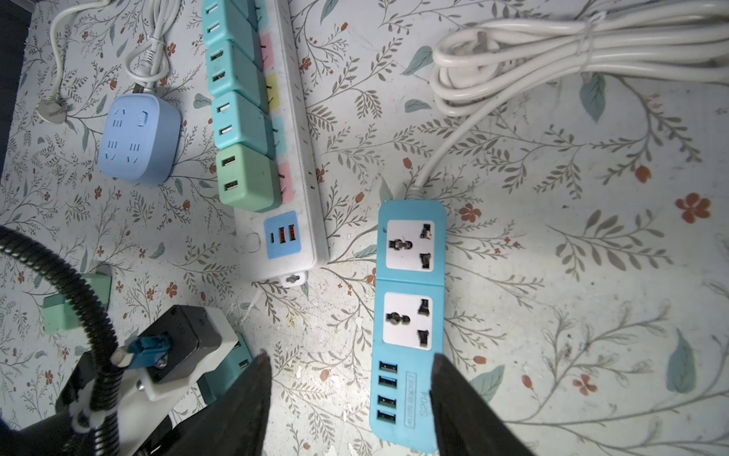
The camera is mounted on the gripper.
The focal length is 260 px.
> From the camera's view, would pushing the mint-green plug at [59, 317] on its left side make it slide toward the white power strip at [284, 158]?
yes
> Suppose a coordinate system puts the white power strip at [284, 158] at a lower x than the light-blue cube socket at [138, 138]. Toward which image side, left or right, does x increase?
left
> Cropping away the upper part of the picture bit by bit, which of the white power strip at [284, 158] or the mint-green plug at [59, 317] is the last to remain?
the mint-green plug
